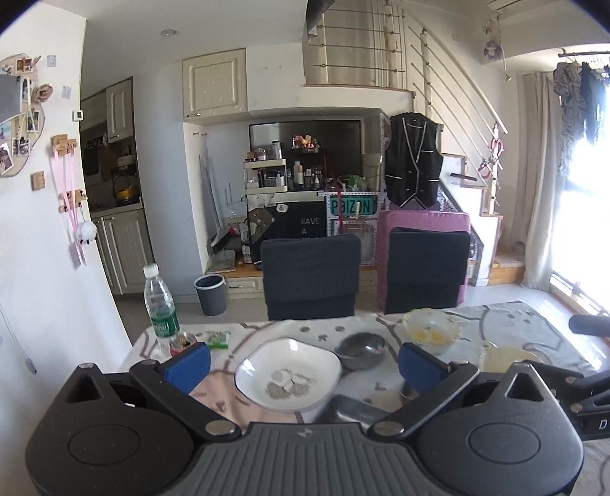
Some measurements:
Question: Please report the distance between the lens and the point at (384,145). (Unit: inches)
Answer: roughly 75 in

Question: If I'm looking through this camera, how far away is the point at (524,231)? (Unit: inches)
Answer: roughly 98 in

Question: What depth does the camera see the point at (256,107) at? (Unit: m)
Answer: roughly 1.73 m

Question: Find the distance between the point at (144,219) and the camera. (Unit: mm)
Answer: roughly 2092 mm

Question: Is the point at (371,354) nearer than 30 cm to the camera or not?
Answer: no

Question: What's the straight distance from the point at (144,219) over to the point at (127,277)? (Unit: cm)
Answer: roughly 62 cm

